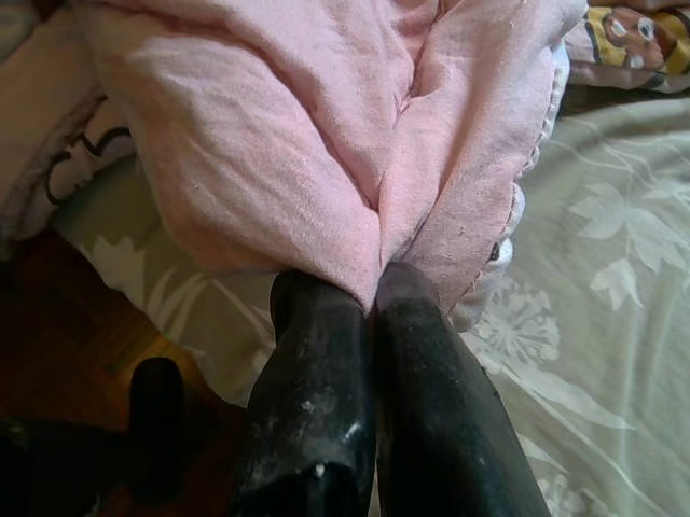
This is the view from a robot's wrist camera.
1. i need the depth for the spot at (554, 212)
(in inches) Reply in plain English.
Around 10.7 inches.
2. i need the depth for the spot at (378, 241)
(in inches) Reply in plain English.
Around 3.3 inches.
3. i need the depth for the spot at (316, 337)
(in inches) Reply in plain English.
Around 2.4 inches.
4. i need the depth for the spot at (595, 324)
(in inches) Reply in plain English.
Around 10.1 inches.
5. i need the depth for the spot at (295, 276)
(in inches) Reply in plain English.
Around 3.0 inches.
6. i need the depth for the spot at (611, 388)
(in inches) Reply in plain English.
Around 9.8 inches.
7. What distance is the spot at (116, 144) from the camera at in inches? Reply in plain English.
Around 9.9 inches.
